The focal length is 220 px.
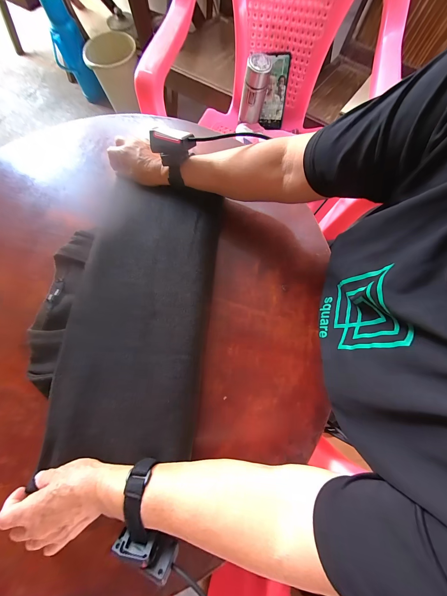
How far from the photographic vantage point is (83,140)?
1.510 ft

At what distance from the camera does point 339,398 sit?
24.4 centimetres

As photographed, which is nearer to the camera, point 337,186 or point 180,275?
point 337,186

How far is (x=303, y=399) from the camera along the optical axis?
1.055 ft

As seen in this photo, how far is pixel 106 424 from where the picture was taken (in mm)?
295

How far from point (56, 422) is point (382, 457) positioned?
38.2 centimetres

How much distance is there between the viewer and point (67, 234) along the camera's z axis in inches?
16.11

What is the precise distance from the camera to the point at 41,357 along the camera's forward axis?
1.128ft

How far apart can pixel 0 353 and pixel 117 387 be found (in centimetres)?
21.2

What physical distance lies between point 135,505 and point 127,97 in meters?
1.388

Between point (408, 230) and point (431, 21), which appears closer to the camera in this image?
point (408, 230)

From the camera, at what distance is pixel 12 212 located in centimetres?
41.7

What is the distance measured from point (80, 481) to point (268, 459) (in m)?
0.235

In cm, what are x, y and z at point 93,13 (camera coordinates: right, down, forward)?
(-74.5, -163.0, 125.4)

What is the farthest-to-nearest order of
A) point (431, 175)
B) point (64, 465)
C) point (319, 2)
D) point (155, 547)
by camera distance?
point (319, 2), point (64, 465), point (155, 547), point (431, 175)

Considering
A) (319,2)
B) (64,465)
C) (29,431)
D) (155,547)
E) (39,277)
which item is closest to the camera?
(155,547)

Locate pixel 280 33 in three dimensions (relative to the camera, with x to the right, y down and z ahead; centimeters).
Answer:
(14.3, -66.5, 55.0)

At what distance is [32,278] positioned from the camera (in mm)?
385

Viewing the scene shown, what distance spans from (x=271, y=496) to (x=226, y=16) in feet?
4.840

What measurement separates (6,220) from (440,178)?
2.072ft

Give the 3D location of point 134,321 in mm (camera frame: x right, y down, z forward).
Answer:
(-136, 36, 333)

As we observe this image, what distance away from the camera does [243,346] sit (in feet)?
1.113

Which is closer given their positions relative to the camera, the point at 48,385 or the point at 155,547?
the point at 155,547
